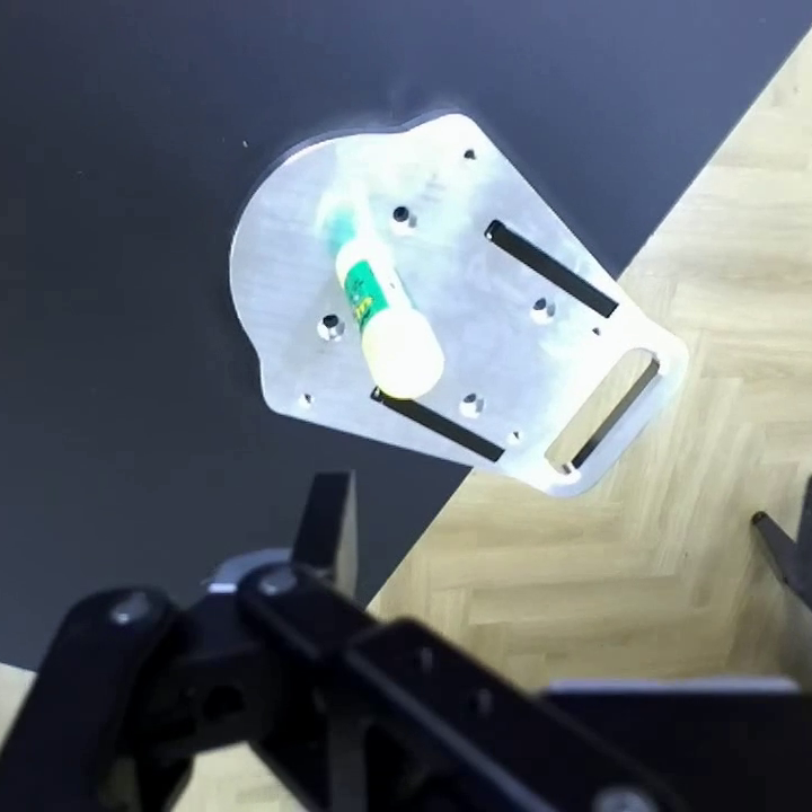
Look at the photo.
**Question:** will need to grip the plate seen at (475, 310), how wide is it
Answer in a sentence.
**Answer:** The true width of the plate seen at (475, 310) is 17.7 cm.

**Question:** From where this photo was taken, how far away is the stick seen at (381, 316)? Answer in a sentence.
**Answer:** The distance from the camera to the stick seen at (381, 316) is 36.1 cm.

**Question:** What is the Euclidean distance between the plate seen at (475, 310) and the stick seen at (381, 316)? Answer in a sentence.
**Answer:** A straight line from the plate seen at (475, 310) to the stick seen at (381, 316) would be 11.8 cm long.

